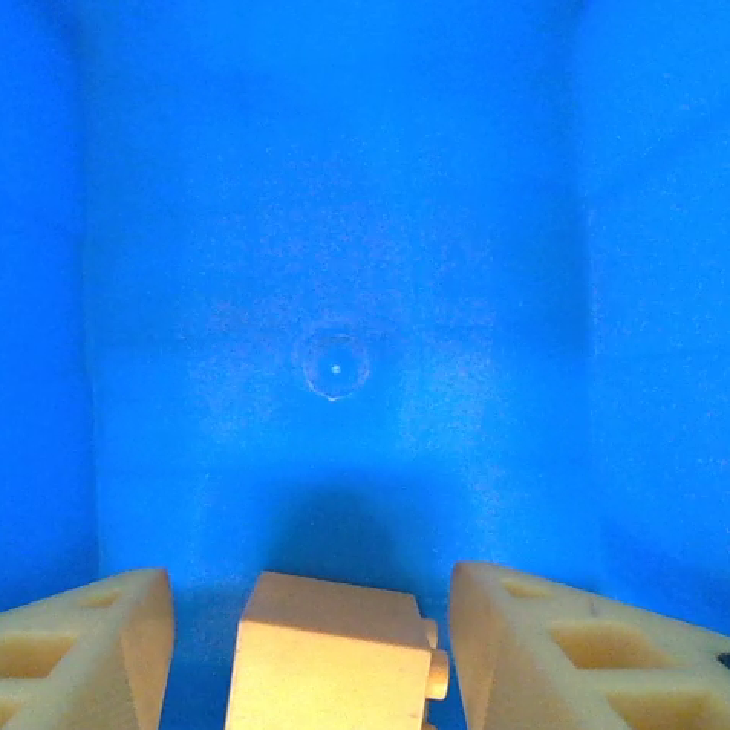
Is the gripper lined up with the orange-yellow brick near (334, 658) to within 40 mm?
yes
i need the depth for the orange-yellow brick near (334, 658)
roughly 113 mm
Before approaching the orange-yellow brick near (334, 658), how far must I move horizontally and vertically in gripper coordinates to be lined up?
right by 5 mm, down by 26 mm
